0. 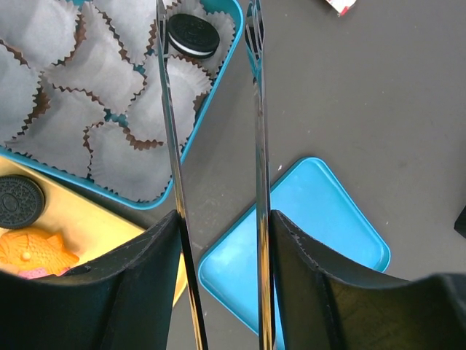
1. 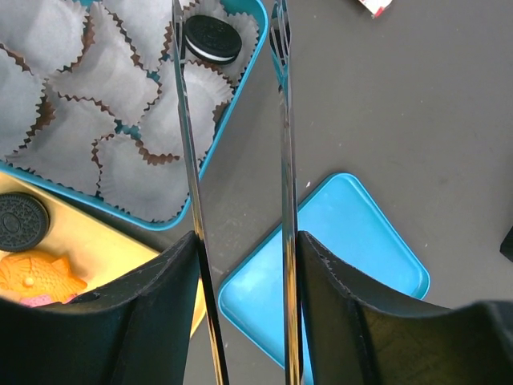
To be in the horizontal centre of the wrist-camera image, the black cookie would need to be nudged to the right.
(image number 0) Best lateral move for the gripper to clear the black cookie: right.
